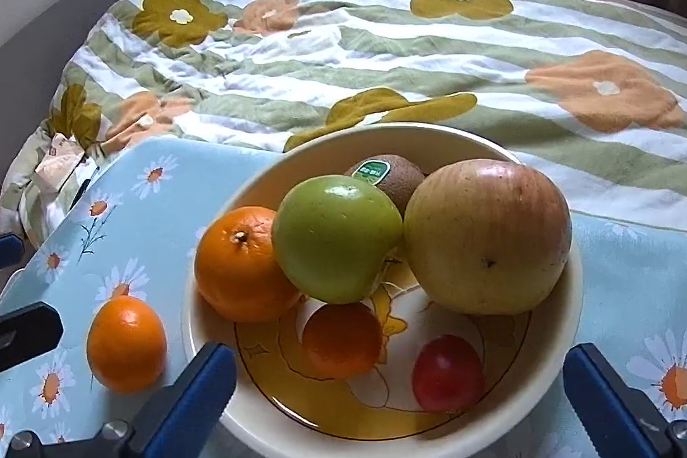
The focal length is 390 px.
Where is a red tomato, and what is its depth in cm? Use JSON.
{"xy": [447, 372], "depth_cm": 14.6}
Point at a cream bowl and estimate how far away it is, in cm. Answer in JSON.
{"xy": [577, 306], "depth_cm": 14.9}
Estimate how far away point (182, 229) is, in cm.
26.1
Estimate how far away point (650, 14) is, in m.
0.739
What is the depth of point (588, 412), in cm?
8.8
